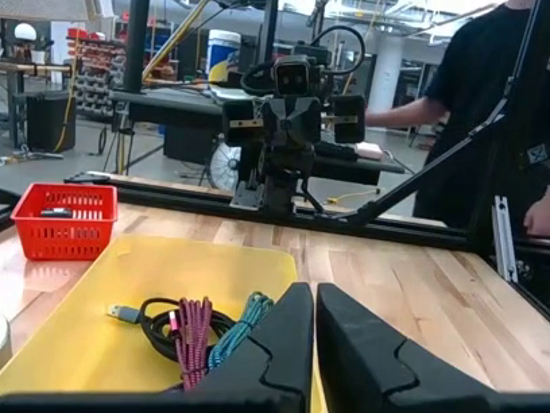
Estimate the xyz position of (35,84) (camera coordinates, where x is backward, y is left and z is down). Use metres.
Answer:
(-3.983, 2.172, -1.106)

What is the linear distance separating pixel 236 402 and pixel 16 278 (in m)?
0.535

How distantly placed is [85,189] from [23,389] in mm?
422

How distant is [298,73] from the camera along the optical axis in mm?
580

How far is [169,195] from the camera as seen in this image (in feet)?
2.629

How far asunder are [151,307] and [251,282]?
0.359ft

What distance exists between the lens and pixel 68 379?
315mm

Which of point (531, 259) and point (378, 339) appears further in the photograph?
point (531, 259)

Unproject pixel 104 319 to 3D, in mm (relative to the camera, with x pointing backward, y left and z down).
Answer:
(-399, 158, 104)

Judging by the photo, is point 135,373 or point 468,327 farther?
point 468,327

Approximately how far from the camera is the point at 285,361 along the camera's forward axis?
0.213ft

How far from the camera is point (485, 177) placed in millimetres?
751

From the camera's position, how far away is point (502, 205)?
2.442 feet

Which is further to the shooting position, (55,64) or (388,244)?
(55,64)

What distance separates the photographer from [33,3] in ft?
0.667

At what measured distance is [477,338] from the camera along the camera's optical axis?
499 mm

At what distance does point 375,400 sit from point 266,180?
0.698 m

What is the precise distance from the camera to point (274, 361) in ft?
0.213

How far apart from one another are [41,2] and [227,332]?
10.59 inches

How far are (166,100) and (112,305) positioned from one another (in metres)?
0.868

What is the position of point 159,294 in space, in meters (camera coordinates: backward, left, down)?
(-0.478, 0.127, 0.098)

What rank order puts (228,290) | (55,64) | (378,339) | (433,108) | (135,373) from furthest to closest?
(55,64)
(433,108)
(228,290)
(135,373)
(378,339)

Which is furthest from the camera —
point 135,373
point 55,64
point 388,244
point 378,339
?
point 55,64
